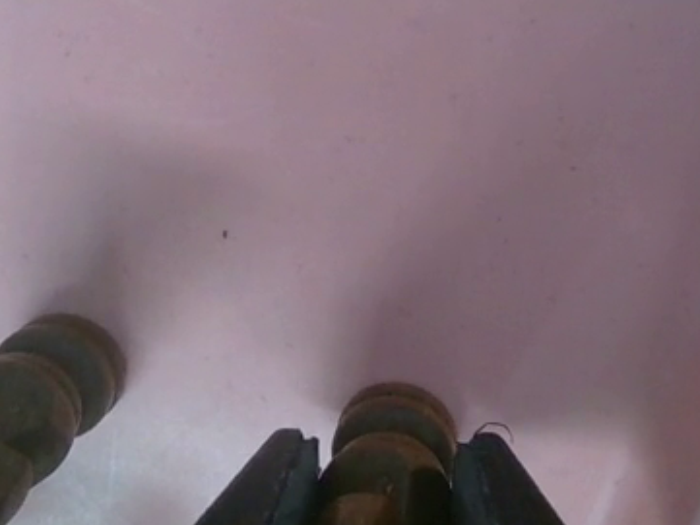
Query: Less than 20 cm from the camera: is that where the point at x=109, y=26 is? Write 1 for yes and 0 for no.
Result: 1
Query: How far away does the point at x=584, y=28 sit from the point where this was shot?
Result: 8.8 cm
Query: Using depth, how far is the point at x=268, y=409 from the point at x=534, y=99?
Result: 5.6 cm
Query: Please tell me the depth of the point at x=268, y=409 as seen from the camera.
Result: 11.0 cm
Query: Give me the depth of the point at x=534, y=99.
Result: 9.2 cm
Query: The point at x=505, y=80 is how far from the camera?
Result: 9.1 cm
Query: Give me the depth of the point at x=491, y=144.
Result: 9.4 cm
